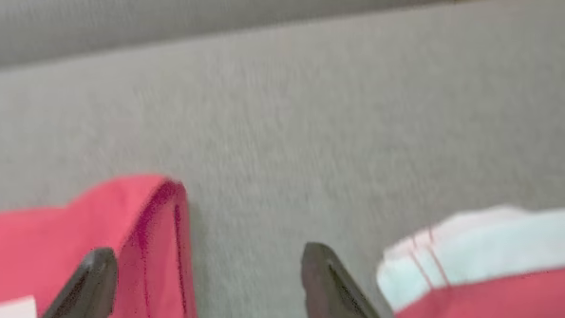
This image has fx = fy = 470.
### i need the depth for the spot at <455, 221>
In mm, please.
152 millimeters

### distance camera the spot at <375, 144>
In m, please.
0.212 meters

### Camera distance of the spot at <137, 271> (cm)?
14.8 centimeters

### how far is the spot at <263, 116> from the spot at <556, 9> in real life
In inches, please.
7.4 inches

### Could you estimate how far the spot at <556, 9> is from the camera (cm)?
30.2 centimeters

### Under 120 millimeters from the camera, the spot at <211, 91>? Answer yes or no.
no

